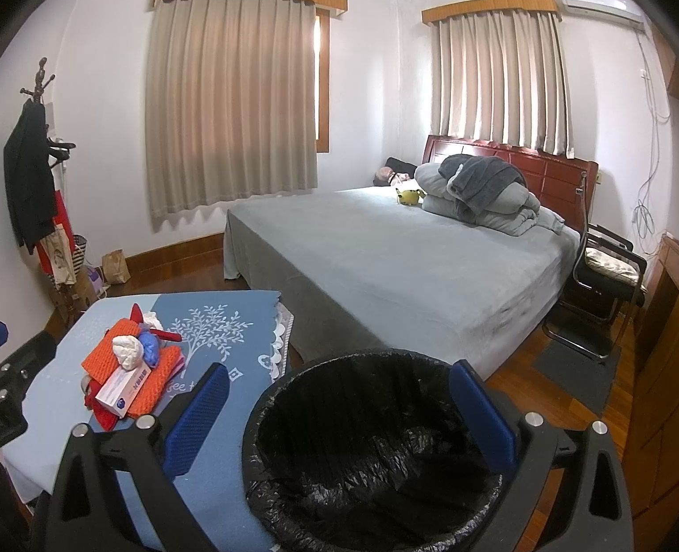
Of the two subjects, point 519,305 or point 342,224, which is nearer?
point 519,305

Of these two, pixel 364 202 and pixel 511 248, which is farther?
pixel 364 202

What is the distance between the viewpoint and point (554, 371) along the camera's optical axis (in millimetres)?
951

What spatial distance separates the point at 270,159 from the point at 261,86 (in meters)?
0.695

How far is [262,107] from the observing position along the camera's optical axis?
6.457ft

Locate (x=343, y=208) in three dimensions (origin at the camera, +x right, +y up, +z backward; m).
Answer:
(0.021, 0.408, -1.616)

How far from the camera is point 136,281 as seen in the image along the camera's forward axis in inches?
71.54

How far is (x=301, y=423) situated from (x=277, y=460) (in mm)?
76

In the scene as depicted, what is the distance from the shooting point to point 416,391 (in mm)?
407

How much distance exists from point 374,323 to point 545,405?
901 millimetres

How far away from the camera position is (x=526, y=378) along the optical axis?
0.959 metres

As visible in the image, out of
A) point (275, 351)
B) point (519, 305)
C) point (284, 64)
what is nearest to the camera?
point (275, 351)

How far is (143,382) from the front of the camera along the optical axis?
330mm

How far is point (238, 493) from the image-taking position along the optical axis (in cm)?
22.2

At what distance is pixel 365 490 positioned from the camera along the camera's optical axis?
1.166ft

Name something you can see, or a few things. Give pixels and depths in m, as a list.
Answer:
- bin (370, 448): 0.404 m
- bed (405, 257): 0.941 m

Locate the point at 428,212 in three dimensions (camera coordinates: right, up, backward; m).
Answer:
(0.567, 0.408, -1.647)

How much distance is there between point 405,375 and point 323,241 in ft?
2.500
